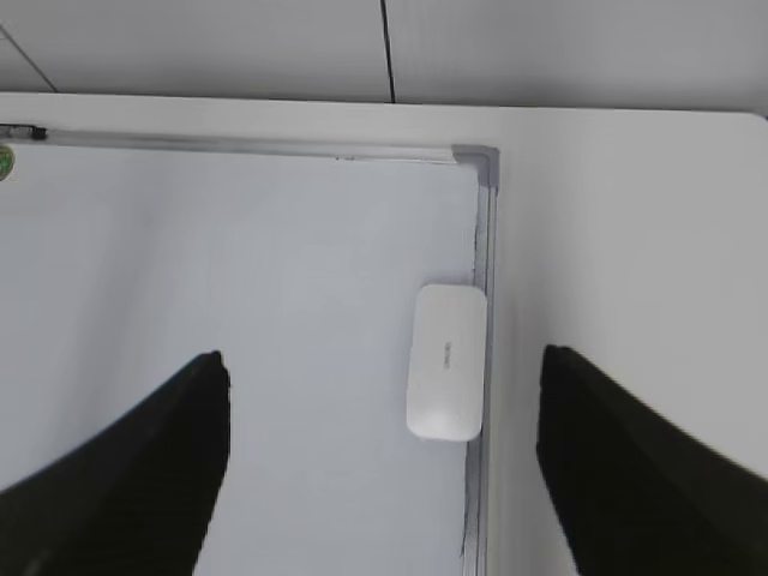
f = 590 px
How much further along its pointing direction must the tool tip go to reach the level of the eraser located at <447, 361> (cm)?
Approx. 32 centimeters
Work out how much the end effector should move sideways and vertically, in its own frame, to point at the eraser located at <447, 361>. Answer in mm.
Right: 62 millimeters, down: 211 millimeters
